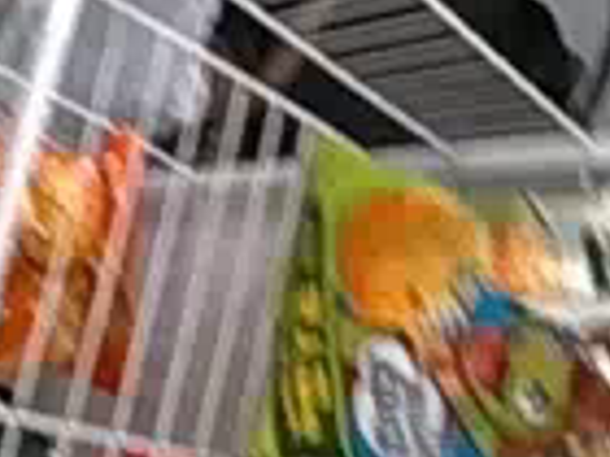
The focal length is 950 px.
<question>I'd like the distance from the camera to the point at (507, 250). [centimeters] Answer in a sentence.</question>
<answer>In camera coordinates, the point at (507, 250) has a depth of 41.1 cm.</answer>
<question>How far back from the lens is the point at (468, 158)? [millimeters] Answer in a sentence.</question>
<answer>The point at (468, 158) lies at roughly 519 mm from the camera.</answer>
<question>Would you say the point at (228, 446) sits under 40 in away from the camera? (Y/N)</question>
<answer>Y</answer>
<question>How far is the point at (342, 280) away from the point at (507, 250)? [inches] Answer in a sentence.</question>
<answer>The distance separating the point at (342, 280) and the point at (507, 250) is roughly 2.8 in.</answer>
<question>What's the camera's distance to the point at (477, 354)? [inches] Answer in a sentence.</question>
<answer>The distance between the lens and the point at (477, 354) is 15.6 in.</answer>
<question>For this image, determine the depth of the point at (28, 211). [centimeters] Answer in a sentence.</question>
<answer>The depth of the point at (28, 211) is 53.1 cm.</answer>
